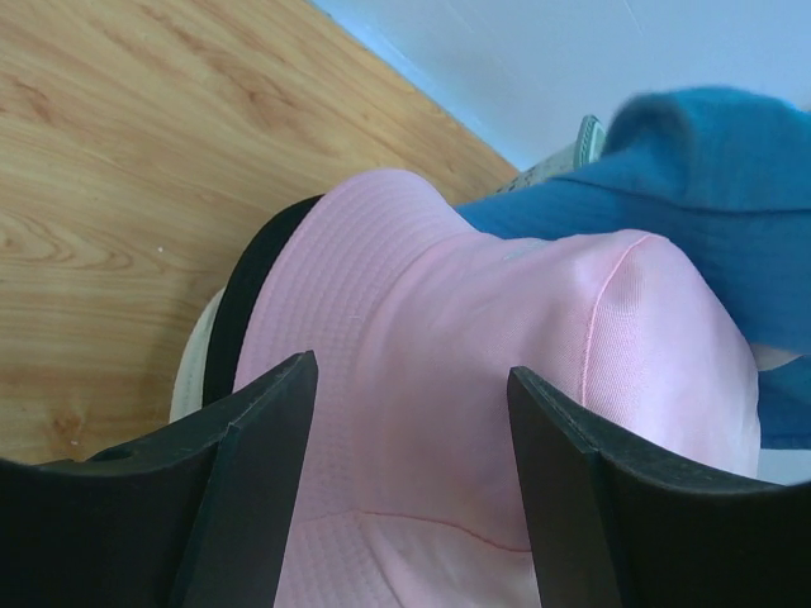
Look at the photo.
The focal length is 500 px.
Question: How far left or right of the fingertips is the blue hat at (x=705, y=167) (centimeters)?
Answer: 11.1 cm right.

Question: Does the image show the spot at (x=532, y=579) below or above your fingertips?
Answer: Below.

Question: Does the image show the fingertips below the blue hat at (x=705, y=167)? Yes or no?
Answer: Yes.

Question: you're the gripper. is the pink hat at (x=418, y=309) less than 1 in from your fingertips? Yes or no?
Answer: No.

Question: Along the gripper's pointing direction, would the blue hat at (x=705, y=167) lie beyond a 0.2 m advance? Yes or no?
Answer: No.

